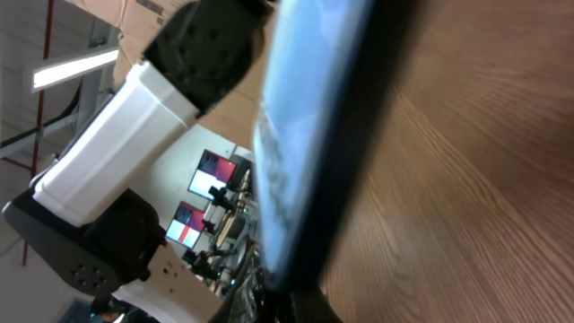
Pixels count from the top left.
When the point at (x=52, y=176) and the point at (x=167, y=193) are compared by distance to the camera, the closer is the point at (x=52, y=176).
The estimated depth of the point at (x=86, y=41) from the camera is 142.6 inches.
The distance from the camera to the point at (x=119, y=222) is 11.8 inches.
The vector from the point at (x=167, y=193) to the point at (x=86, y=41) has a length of 84.9 inches.
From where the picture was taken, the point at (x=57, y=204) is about 10.1 inches away.
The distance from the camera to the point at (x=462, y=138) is 16.5 inches.
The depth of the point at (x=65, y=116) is 148.1 inches.
